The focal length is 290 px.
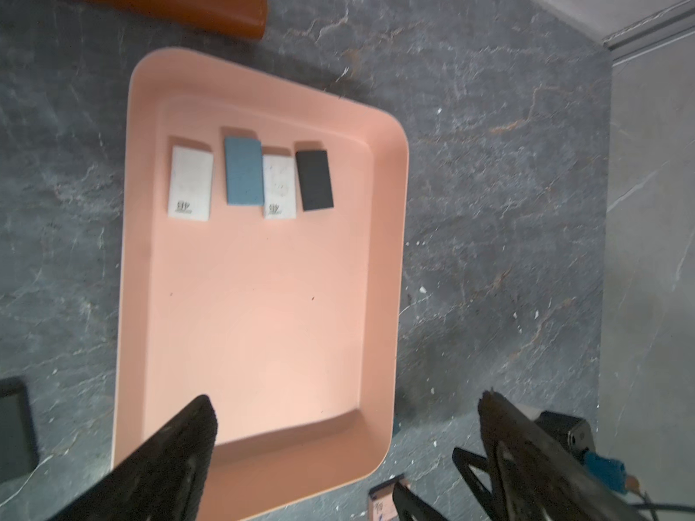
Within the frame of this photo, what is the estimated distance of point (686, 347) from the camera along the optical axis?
0.437 meters

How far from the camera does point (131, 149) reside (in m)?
0.171

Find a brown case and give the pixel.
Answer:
(203, 13)

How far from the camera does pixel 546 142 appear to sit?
38.6 centimetres

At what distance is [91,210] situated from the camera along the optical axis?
0.178 m

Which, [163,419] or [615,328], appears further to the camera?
[615,328]

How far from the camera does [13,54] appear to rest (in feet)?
0.514

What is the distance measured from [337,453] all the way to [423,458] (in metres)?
0.131

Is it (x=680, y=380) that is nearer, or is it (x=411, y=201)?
(x=411, y=201)

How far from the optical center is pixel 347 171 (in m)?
0.249

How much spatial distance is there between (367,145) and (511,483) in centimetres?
23.2

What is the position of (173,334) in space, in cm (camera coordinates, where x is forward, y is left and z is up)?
(20.0, 11.7, -4.7)

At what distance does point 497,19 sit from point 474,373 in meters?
0.386

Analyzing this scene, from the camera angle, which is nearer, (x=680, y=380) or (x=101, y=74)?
(x=101, y=74)

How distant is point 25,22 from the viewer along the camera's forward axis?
15.8 centimetres

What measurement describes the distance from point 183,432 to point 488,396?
9.0 cm

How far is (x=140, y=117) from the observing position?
0.176 metres

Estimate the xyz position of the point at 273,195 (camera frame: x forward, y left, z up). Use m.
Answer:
(0.215, 0.055, 0.046)
